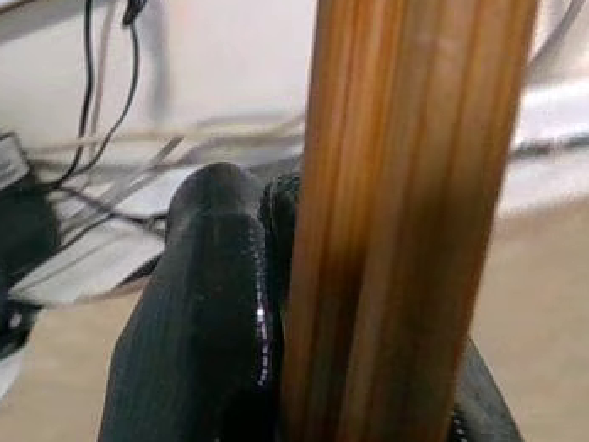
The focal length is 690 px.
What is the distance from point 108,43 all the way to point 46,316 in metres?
0.234

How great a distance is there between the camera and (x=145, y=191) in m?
0.542

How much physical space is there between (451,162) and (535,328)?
0.801ft

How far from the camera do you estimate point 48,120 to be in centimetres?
56.9

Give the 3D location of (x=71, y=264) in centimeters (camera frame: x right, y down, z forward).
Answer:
(-17.4, 3.4, 51.7)

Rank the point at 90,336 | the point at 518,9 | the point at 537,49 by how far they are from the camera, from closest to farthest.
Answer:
the point at 518,9 → the point at 90,336 → the point at 537,49

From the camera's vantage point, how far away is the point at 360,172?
56 mm

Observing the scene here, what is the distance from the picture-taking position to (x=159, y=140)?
1.735 feet

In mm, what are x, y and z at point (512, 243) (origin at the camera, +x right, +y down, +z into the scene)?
(104, 10, 342)

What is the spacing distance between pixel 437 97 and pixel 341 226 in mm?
13

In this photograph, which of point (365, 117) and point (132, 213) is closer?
point (365, 117)

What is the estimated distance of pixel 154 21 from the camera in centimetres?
50.4

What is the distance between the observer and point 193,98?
0.518 meters

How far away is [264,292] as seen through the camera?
67 mm

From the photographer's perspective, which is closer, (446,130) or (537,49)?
(446,130)

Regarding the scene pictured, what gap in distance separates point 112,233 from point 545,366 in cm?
37.2

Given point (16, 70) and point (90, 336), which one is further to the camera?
point (16, 70)

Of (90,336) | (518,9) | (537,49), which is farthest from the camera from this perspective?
(537,49)

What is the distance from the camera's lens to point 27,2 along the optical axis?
52.6cm

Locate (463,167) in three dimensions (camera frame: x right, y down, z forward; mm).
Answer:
(13, -4, 55)

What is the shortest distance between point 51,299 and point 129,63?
193mm

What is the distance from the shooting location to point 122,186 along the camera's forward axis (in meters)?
0.551

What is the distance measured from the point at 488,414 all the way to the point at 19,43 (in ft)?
1.892
